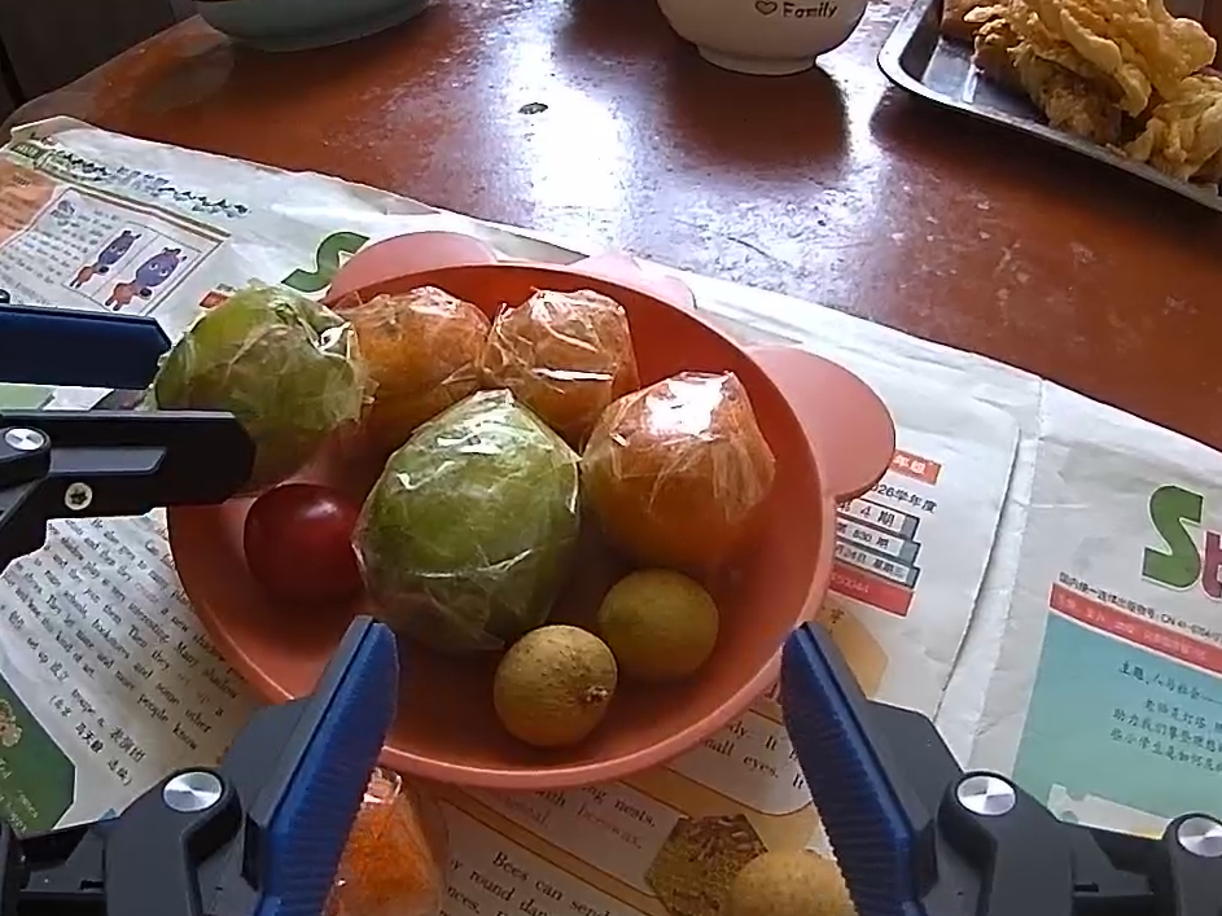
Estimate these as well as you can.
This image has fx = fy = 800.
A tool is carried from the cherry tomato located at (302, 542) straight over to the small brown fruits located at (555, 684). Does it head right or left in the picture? right
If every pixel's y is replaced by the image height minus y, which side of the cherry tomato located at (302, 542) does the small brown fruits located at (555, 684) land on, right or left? right
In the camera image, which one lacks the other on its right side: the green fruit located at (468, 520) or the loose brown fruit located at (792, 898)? the loose brown fruit
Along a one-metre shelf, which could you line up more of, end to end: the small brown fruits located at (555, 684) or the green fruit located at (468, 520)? the small brown fruits
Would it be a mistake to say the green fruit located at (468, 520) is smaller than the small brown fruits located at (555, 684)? yes
